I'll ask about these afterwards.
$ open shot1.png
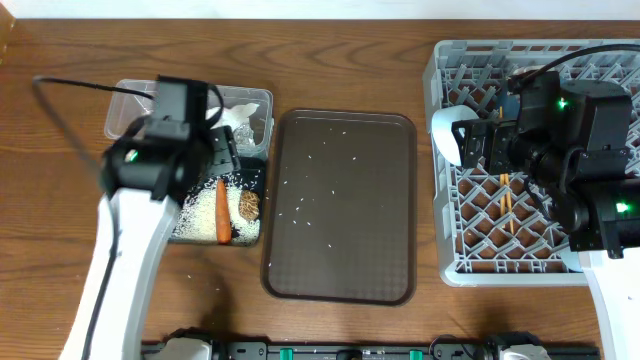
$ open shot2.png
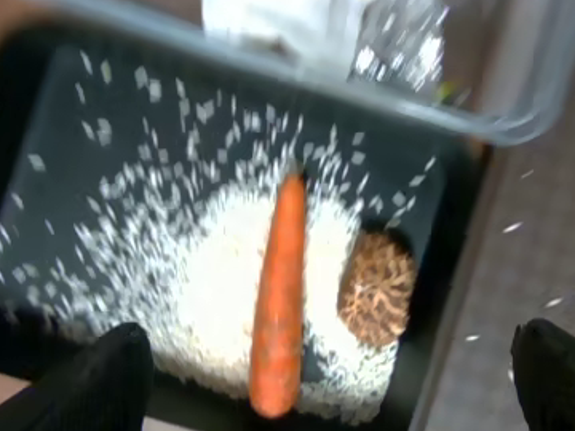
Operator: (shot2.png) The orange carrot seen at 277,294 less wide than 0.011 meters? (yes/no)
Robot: No
